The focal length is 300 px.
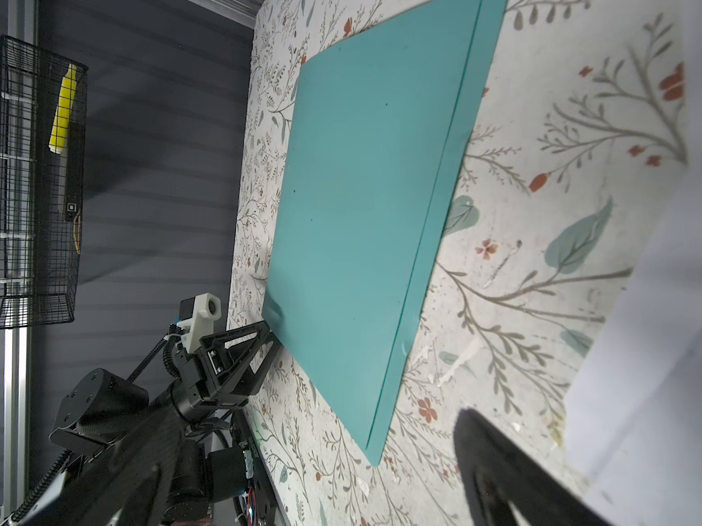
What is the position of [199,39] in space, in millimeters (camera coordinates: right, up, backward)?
(-313, 434, -569)

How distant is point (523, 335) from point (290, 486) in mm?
334

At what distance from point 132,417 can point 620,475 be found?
380 mm

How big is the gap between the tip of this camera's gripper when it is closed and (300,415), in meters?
0.276

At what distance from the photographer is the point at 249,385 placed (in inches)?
14.00

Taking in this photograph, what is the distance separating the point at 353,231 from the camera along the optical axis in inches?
10.52

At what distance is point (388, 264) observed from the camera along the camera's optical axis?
22.8cm

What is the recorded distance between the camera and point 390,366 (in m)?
0.223

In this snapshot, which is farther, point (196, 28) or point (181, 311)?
point (196, 28)

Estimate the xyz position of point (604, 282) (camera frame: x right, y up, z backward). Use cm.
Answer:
(9.9, -0.7, -13.0)

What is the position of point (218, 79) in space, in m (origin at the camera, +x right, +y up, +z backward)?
(-0.287, 0.371, -0.602)

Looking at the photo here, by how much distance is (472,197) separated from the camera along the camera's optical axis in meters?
0.175

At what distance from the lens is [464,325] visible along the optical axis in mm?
177

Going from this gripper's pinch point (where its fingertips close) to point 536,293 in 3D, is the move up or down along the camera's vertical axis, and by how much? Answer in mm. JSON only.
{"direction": "up", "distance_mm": 35}

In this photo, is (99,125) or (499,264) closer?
(499,264)

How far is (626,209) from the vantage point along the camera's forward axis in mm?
125

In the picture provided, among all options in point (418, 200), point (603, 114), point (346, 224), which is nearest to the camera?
point (603, 114)

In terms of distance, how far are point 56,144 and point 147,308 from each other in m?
0.350

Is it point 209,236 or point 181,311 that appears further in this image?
point 209,236

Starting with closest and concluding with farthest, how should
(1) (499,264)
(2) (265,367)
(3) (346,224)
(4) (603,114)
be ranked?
(4) (603,114)
(1) (499,264)
(3) (346,224)
(2) (265,367)

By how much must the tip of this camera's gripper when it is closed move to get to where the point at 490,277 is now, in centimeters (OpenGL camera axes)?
(8.5, 4.2, -7.2)

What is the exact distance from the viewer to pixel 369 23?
0.264 metres

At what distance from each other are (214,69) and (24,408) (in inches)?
28.77

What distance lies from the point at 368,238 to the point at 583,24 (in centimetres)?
16.1

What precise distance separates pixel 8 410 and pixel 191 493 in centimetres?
43.5

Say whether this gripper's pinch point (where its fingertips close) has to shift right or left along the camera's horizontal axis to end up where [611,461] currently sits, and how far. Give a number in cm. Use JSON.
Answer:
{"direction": "right", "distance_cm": 10.9}

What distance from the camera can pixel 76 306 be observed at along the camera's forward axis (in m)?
0.534
